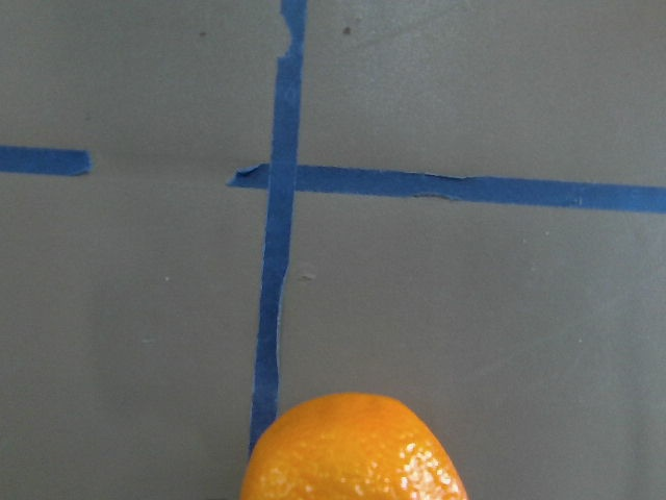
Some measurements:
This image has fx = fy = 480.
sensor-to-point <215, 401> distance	18.0 centimeters
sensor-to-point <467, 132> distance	18.4 centimeters
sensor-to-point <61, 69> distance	18.2 centimeters
